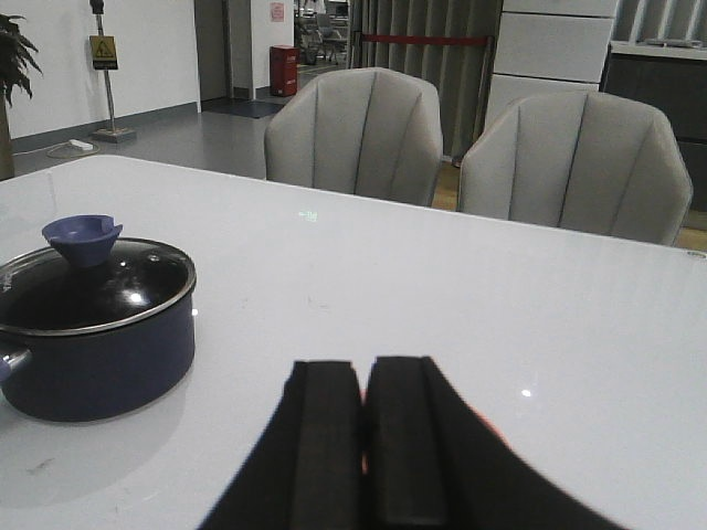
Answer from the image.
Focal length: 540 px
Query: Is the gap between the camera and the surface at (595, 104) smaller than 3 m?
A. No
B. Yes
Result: B.
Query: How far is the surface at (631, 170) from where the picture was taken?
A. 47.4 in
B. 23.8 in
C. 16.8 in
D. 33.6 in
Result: A.
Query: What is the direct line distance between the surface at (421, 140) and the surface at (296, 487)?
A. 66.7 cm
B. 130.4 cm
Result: B.
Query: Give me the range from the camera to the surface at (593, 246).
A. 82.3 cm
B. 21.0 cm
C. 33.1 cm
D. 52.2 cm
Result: A.
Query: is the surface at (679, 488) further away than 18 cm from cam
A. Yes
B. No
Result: A.
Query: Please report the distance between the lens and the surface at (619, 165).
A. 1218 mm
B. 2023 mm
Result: A.
